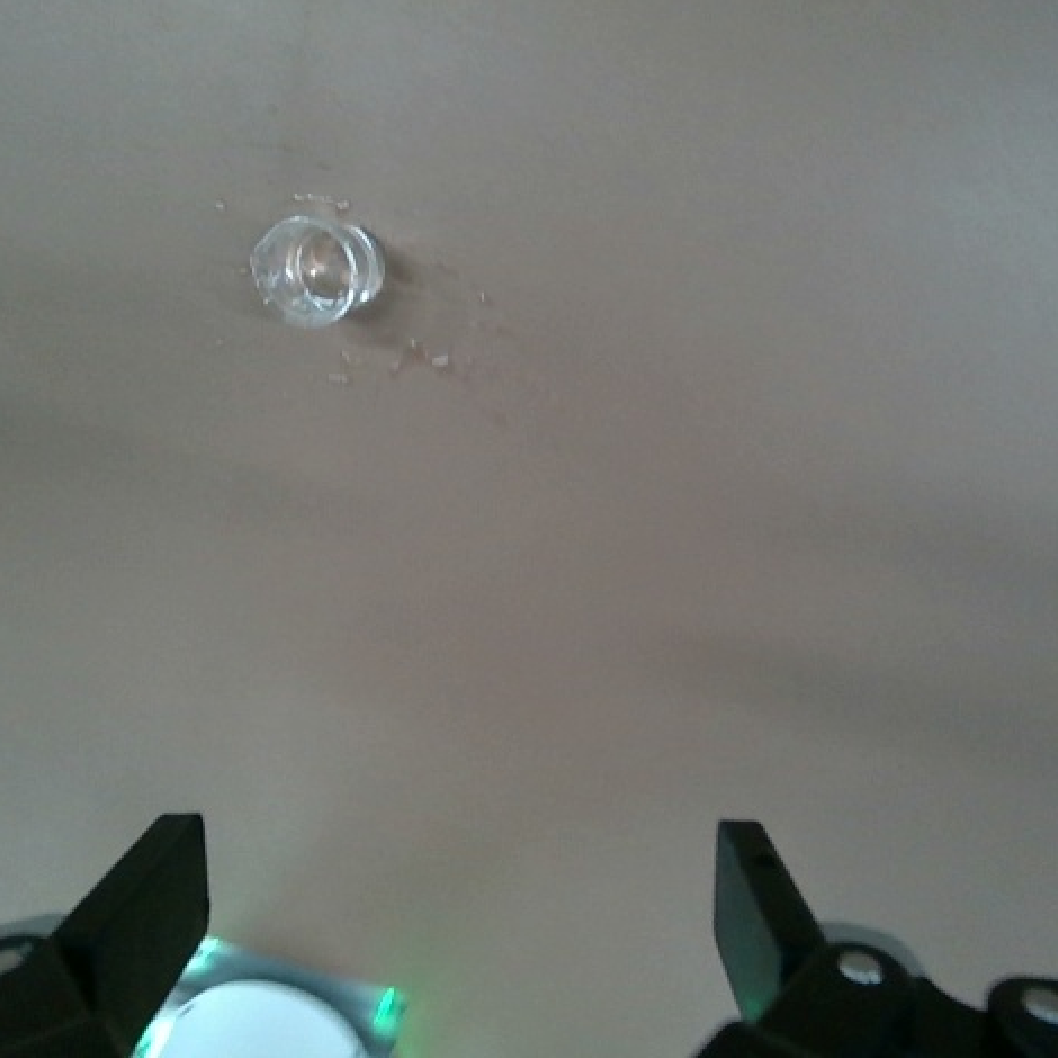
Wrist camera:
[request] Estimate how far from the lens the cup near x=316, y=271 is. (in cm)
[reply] approximately 45.4 cm
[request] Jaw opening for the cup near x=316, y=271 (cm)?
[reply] approximately 7.2 cm
